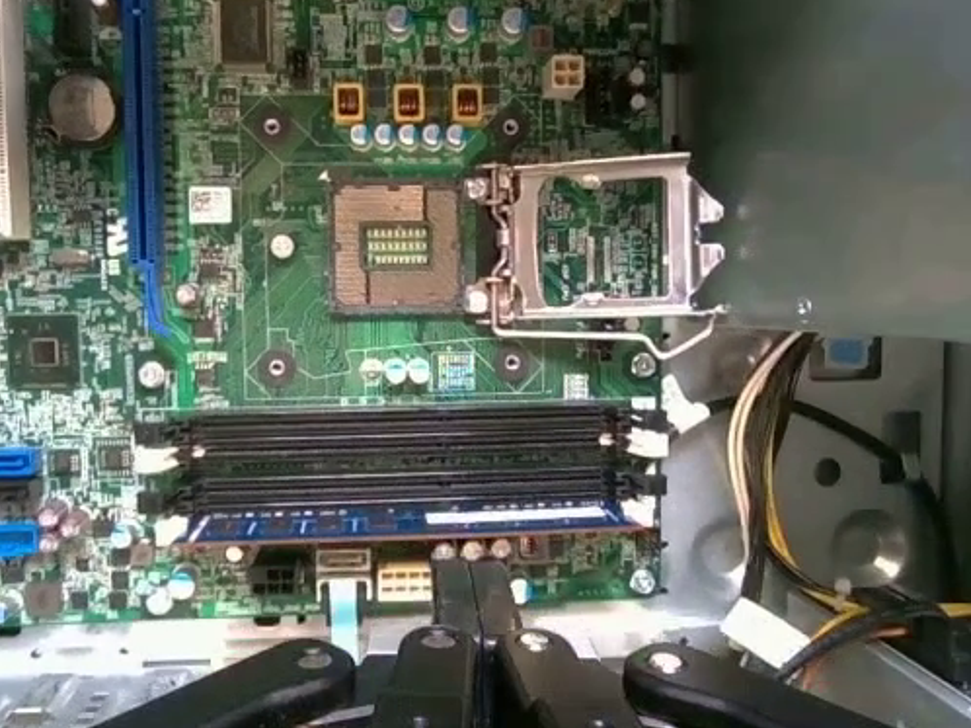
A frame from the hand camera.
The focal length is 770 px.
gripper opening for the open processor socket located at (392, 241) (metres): 0.039
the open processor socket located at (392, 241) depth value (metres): 0.242
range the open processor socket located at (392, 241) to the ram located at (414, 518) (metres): 0.086
